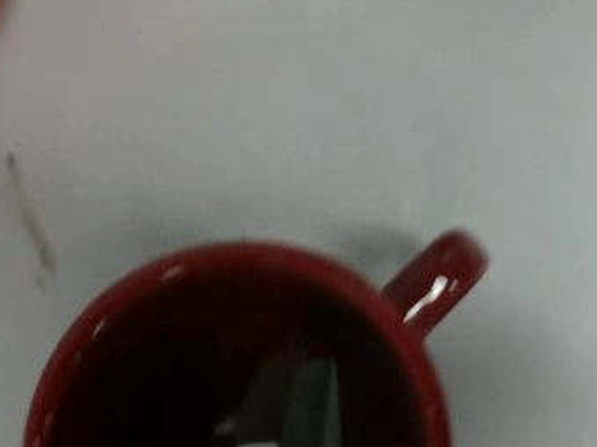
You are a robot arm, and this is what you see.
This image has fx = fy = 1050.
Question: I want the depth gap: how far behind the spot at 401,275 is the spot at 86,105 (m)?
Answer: 0.087 metres

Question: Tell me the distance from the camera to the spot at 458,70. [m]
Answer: 0.340 metres

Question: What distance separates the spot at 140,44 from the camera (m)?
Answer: 0.355 metres

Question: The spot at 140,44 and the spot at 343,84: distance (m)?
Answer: 0.069 metres

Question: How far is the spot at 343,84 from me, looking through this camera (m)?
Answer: 0.343 metres

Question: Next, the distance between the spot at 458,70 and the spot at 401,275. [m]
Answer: 0.099 metres

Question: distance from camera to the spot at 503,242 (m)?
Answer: 0.331 metres

